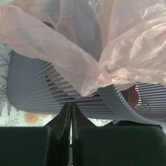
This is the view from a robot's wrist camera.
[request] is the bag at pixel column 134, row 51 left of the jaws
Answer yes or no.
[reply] No.
